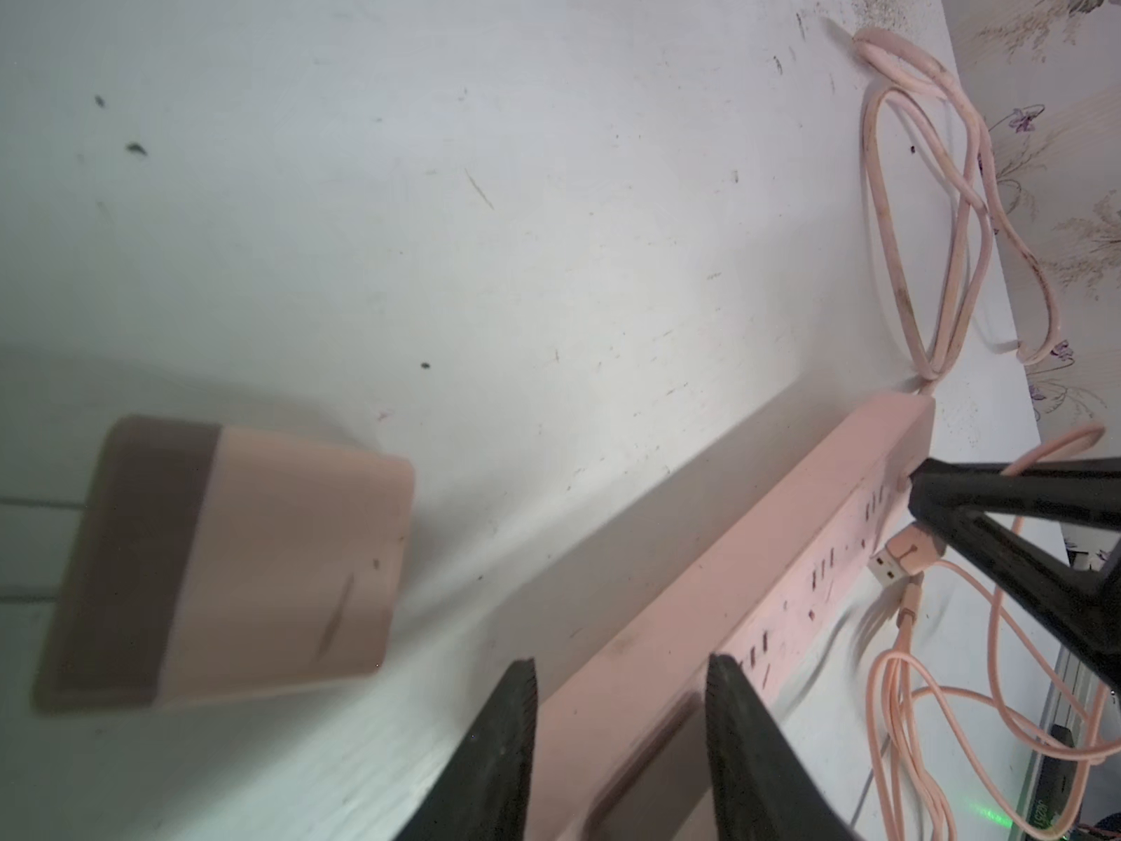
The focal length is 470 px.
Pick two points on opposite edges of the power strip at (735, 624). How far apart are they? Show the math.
True size ≈ 4.6 cm
Opposite edges: (685, 571), (786, 679)
Size in pixels = √((786 − 685)² + (679 − 571)²) = 148 px
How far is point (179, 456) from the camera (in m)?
0.073
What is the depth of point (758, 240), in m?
0.212
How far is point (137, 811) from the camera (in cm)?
8.5
